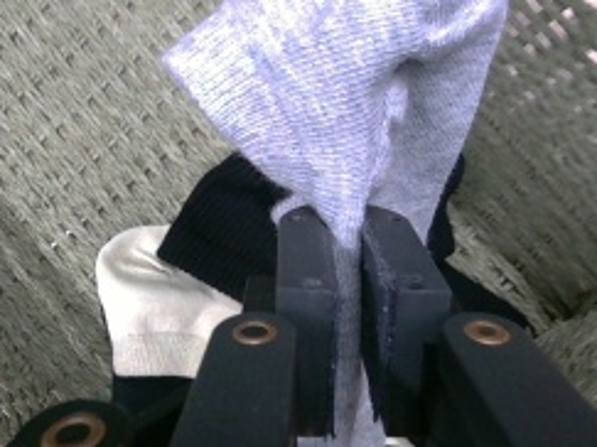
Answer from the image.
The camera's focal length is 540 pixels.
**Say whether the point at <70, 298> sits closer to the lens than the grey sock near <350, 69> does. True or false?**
False.

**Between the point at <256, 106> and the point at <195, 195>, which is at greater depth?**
point at <195, 195>

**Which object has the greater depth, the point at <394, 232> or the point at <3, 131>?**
point at <3, 131>

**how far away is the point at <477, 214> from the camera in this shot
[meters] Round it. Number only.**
0.26

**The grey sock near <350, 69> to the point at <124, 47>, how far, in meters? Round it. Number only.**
0.21

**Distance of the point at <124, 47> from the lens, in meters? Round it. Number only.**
0.27

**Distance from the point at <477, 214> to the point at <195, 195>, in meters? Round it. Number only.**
0.13

